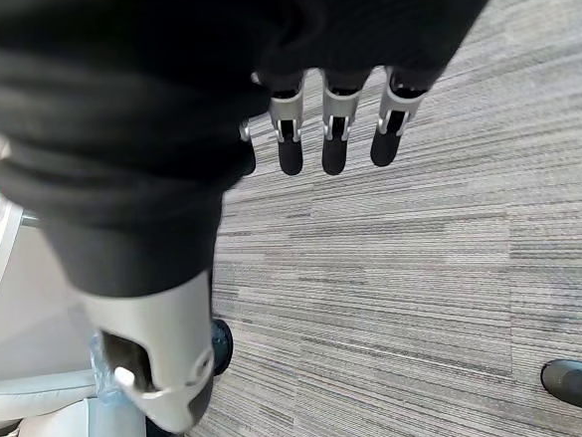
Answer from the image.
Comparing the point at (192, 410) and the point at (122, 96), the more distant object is the point at (192, 410).
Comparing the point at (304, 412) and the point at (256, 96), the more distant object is the point at (304, 412).
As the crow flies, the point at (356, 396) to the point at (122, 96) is 76.1 cm.
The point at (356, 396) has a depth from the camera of 66.9 cm.
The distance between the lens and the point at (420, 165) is 68.4 cm.
